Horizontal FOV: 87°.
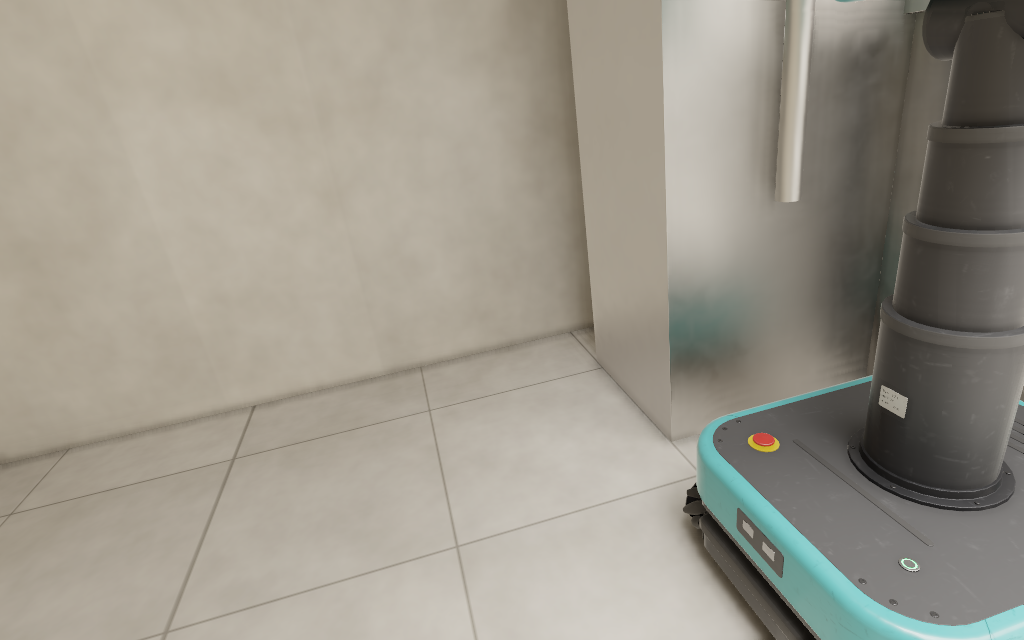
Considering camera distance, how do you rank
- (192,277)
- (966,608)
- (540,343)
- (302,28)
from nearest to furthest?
(966,608) < (302,28) < (192,277) < (540,343)

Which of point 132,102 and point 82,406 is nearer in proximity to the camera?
point 132,102

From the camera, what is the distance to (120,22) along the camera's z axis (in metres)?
1.33

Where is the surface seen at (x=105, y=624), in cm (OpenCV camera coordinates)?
(-77.9, 58.4, 102.8)

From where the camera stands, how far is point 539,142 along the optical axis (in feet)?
5.53

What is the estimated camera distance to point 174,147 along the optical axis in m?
1.45

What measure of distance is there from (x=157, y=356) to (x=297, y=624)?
105.3 centimetres

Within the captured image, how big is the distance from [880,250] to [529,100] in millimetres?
1025

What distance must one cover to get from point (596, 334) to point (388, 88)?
37.23 inches

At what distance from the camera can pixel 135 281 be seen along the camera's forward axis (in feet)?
5.07

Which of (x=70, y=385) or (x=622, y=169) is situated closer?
(x=622, y=169)

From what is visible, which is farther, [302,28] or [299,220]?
[299,220]

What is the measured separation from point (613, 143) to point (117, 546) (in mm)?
1468

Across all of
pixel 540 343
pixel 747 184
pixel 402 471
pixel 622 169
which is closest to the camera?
pixel 747 184

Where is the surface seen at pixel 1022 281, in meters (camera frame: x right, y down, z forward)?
(0.584, -0.044, 0.613)

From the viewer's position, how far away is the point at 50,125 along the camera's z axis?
1.37 m

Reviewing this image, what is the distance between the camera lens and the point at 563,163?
1.73m

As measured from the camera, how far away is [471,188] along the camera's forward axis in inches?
66.26

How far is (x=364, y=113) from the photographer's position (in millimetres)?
1535

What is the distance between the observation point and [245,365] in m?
1.71

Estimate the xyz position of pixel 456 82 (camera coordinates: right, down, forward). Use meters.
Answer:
(-0.162, -0.693, 1.565)

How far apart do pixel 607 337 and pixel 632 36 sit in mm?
803

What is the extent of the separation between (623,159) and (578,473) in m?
0.73
